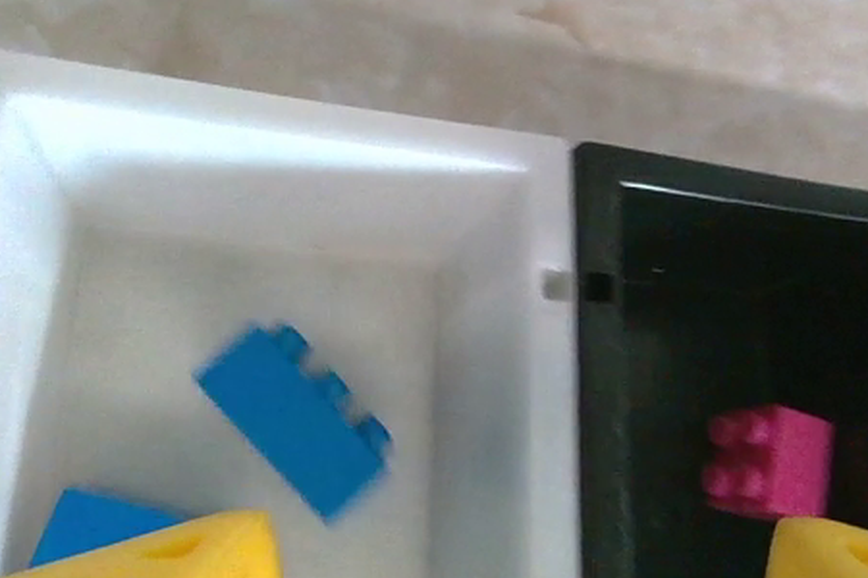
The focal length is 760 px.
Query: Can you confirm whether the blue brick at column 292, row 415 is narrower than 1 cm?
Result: nope
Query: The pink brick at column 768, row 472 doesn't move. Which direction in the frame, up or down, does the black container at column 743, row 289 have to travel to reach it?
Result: down
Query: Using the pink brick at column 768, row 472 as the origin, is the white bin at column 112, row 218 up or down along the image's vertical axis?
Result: up
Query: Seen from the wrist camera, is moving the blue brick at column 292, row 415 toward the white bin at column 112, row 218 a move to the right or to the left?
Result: left
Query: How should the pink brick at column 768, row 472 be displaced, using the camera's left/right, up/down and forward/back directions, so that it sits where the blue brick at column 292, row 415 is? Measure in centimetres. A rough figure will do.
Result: left by 13 cm, up by 3 cm, back by 5 cm
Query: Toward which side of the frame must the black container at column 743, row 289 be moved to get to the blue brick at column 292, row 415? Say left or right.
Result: left
